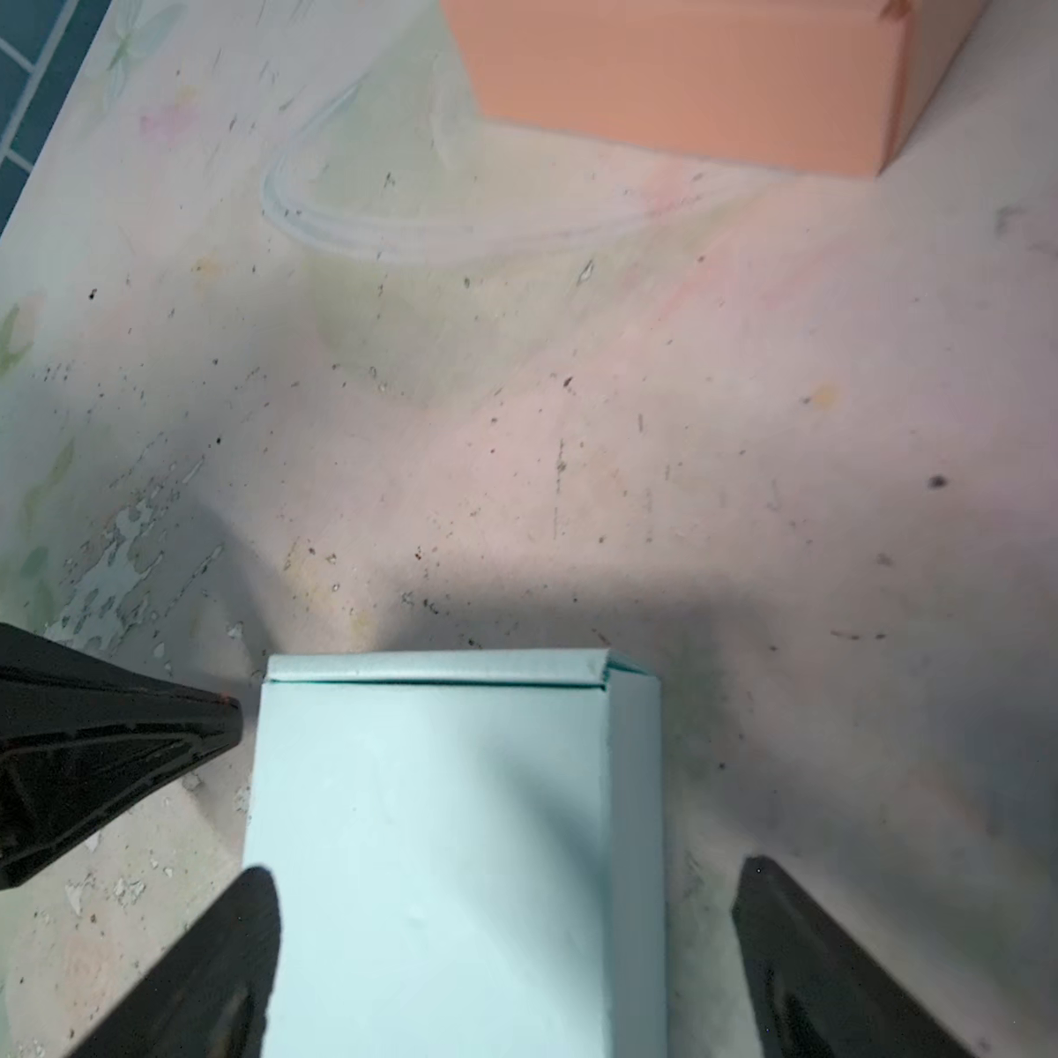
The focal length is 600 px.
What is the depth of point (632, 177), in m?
0.197
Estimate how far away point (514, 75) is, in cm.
20.5
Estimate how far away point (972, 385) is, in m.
0.141
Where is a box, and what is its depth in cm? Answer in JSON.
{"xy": [776, 82], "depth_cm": 15.2}
